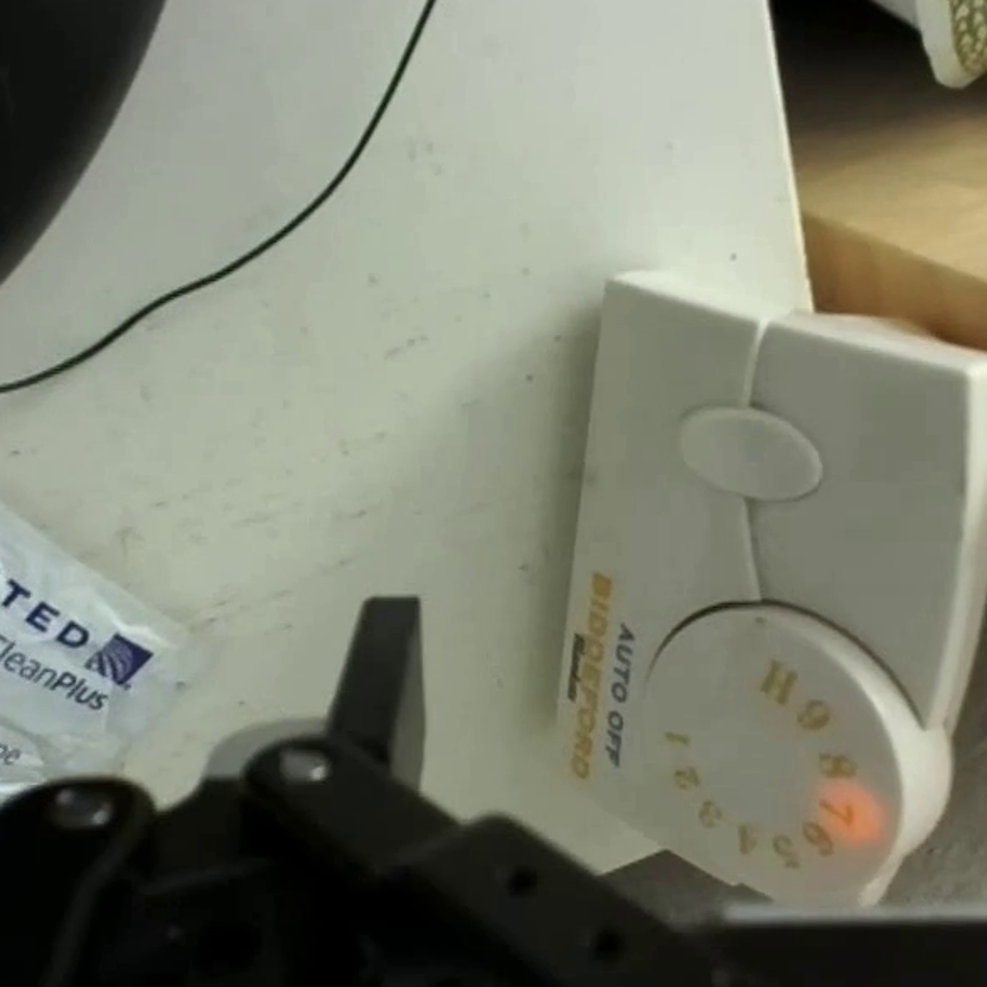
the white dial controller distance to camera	20.1cm
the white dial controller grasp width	7.3cm
